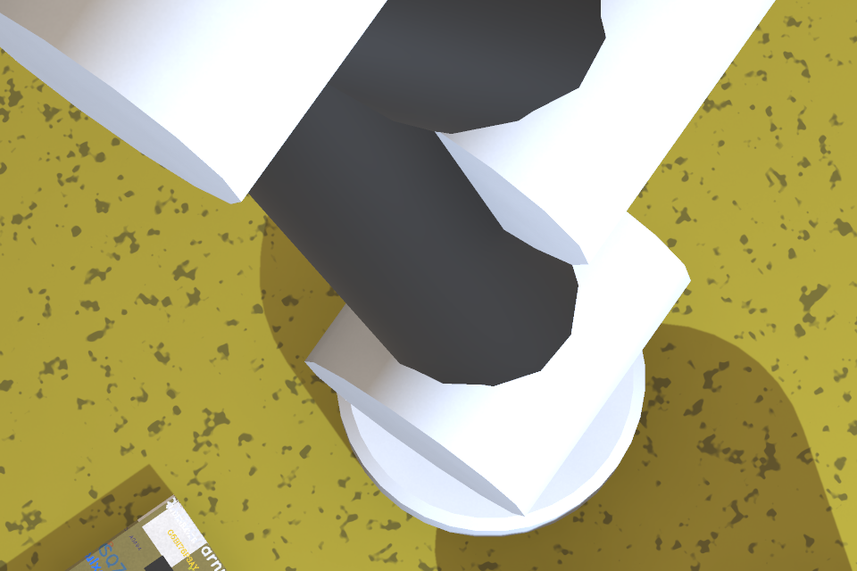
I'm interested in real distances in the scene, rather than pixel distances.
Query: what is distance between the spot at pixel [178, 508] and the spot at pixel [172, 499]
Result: 0.4 centimeters
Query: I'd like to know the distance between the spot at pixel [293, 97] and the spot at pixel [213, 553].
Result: 44.7 centimeters
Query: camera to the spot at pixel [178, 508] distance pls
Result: 117.9 centimeters
